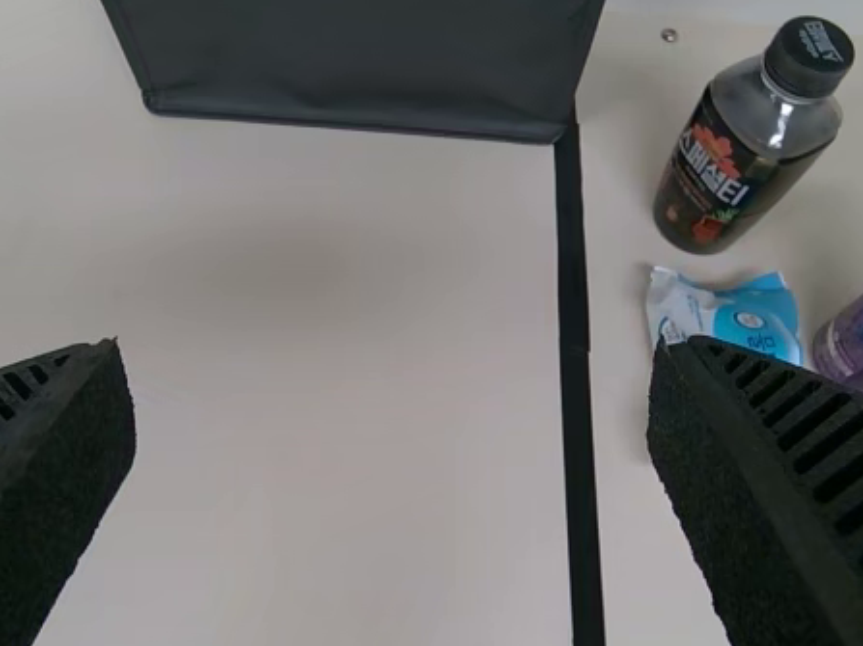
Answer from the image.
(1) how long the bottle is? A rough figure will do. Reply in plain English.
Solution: A ruler laid along the bottle would read about 165 mm.
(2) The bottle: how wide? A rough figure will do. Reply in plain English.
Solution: The bottle measures 72 mm across.
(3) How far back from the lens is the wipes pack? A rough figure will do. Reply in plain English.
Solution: The distance between the lens and the wipes pack is 430 mm.
